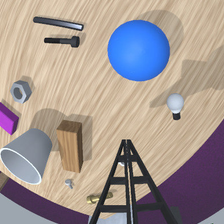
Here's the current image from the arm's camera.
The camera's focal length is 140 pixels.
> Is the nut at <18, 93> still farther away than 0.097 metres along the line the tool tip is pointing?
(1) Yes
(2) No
2
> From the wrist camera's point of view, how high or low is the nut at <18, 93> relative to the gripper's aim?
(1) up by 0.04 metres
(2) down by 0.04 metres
1
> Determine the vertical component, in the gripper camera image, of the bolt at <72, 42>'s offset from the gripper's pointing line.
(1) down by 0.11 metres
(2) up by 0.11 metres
2
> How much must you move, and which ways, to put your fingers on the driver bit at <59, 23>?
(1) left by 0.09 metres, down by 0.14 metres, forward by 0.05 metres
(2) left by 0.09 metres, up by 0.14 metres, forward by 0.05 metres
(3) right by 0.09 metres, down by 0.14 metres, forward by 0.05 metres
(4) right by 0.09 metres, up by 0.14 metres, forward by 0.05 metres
2
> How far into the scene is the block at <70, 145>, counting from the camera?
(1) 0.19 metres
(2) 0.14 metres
1
